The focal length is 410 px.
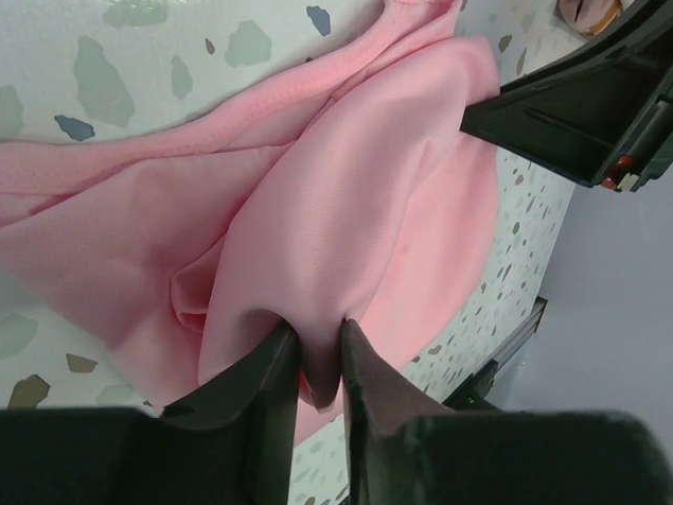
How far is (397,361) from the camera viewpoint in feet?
0.828

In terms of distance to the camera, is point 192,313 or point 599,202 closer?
point 192,313

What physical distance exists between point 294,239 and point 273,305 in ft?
0.081

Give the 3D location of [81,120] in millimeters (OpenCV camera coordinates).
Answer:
(-80, -42, 130)

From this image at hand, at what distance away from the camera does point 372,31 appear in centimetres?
18.8

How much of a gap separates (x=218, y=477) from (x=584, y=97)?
240 mm

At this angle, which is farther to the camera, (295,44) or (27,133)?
(295,44)

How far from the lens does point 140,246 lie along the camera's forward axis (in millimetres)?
153

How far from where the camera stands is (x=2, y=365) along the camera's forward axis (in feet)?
0.463

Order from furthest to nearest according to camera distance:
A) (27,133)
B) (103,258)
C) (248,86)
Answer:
(248,86) → (103,258) → (27,133)

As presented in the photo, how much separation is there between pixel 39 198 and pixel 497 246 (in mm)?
429

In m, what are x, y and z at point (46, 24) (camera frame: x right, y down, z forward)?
(-0.081, -0.063, 0.116)

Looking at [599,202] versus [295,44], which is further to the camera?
[599,202]

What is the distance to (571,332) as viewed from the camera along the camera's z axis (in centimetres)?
73.0

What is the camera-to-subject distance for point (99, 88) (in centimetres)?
13.0

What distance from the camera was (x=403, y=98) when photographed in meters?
0.195

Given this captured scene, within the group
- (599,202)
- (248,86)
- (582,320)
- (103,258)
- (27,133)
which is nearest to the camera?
(27,133)

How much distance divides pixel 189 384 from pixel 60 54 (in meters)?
0.138

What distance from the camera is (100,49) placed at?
0.415 ft

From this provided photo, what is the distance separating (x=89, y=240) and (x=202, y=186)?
44 millimetres

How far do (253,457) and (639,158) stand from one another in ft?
0.777

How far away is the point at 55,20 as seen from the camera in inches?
4.60

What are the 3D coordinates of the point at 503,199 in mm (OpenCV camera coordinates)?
(171, -54, 419)
